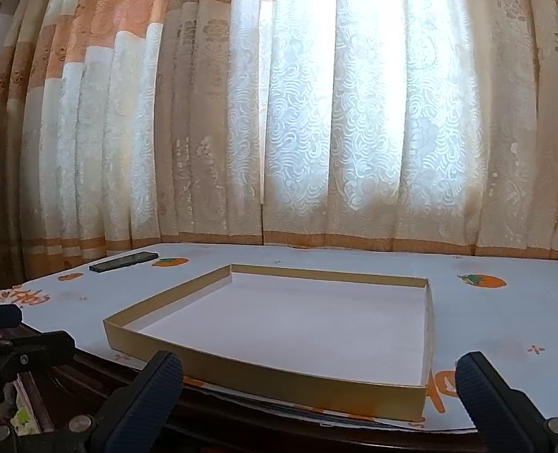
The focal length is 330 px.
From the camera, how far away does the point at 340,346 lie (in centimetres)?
29.8

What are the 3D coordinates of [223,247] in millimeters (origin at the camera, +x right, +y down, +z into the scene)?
(-141, 51, 827)

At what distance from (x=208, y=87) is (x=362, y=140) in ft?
1.381

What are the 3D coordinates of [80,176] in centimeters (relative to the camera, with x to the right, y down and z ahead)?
(-66.3, -17.7, 94.7)

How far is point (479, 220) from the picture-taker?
2.070 ft

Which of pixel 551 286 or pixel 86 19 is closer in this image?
pixel 551 286

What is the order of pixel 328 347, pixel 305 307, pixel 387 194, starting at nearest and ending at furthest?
1. pixel 328 347
2. pixel 305 307
3. pixel 387 194

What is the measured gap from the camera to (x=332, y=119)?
27.56 inches

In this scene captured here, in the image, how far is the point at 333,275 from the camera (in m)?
0.468

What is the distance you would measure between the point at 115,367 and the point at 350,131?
2.056ft

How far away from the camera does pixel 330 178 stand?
736 mm

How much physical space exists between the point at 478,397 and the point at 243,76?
81.6 centimetres

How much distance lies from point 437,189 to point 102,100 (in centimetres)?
100.0

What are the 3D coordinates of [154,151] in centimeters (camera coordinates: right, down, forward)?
(-36.1, -21.9, 89.1)

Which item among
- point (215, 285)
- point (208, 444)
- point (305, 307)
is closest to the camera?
point (208, 444)

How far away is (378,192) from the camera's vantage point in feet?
2.322

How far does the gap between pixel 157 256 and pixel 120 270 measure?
12.3 cm

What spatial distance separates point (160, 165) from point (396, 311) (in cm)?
76.2

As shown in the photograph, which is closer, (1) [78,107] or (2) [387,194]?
(2) [387,194]

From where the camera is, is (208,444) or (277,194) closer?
(208,444)

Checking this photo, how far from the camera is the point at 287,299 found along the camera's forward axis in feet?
1.420

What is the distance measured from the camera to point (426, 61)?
597 millimetres

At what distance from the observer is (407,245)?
27.65 inches
